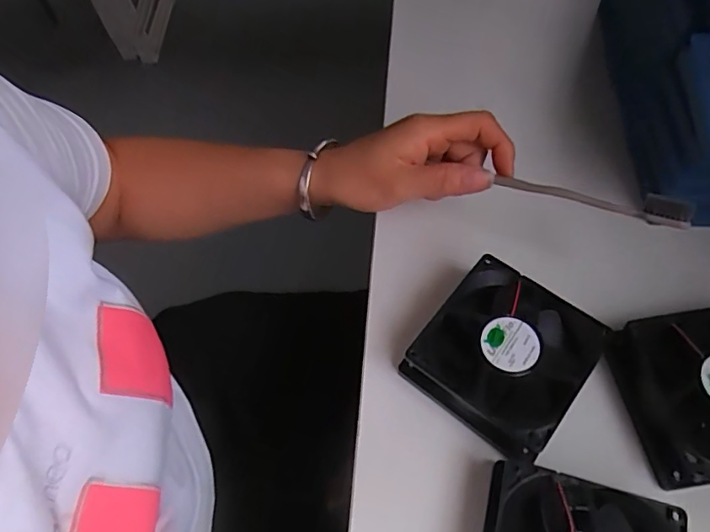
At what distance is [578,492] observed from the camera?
282 mm

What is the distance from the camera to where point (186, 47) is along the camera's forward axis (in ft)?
5.929

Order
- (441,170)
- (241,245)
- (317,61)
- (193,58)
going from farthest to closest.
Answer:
(193,58), (317,61), (241,245), (441,170)

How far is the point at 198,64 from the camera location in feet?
6.107

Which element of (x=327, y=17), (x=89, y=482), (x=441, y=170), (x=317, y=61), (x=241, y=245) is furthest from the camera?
(x=317, y=61)

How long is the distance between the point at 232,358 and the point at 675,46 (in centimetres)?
46.1

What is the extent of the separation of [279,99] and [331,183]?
1.587 metres

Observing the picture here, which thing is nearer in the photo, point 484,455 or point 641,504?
point 641,504

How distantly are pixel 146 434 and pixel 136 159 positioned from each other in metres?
0.215

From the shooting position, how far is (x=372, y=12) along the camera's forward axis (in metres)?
1.360

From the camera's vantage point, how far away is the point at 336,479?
479 millimetres

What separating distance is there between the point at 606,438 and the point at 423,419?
0.111m

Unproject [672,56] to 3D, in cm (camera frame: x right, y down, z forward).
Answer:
(21.5, -14.2, 35.7)

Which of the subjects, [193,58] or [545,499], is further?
[193,58]

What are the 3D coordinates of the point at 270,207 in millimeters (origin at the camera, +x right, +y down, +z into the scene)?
(-64, -45, 402)

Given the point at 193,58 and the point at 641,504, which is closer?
the point at 641,504

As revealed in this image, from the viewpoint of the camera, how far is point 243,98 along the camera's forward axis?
1891 mm

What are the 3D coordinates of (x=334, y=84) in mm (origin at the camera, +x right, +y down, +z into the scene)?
(-64, -581, 1687)

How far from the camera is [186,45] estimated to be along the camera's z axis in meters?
1.801

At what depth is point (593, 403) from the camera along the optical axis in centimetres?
32.6

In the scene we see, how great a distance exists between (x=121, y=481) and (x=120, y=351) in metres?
0.071

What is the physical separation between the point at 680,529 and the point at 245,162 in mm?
341

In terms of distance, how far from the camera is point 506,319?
325 millimetres
